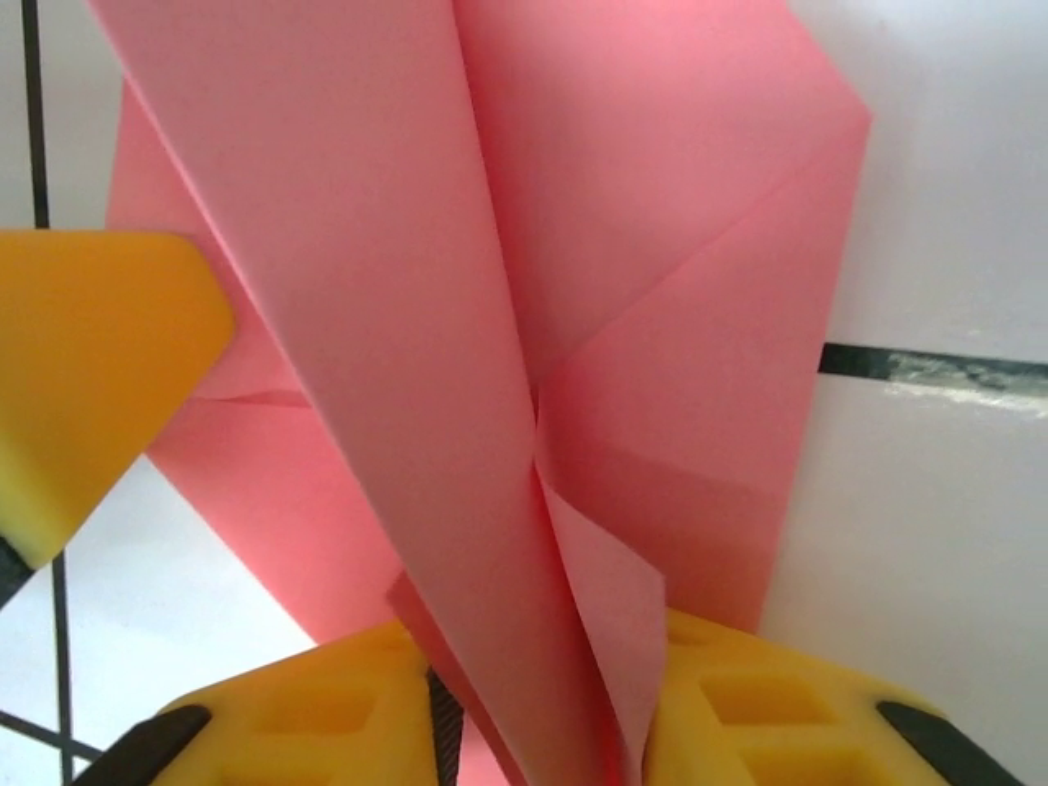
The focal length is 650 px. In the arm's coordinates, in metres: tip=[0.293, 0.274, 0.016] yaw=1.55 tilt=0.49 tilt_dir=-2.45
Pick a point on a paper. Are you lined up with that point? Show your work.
Paper: pixel (652, 203)
Where the gripper would land: (537, 638)
Error right in the image ≈ 0.017 m
Error up in the image ≈ 0.059 m
Image right, in the arm's axes = (cos(yaw), sin(yaw)) = (cos(1.55), sin(1.55)) = (0.021, 1.000)
Image up, in the arm's axes = (-sin(yaw), cos(yaw)) = (-1.000, 0.021)
Move = error right * image right + error up * image up = 0.017 * (0.021, 1.000) + 0.059 * (-1.000, 0.021) = (-0.059, 0.018) m
Target = tip + move = (0.293, 0.274) + (-0.059, 0.018) = (0.234, 0.292) m
Distance to move = sqrt((-0.059)^2 + 0.018^2) = 0.062 m
Lined up (within 0.02 m)? 0.062 >= 0.02, so no
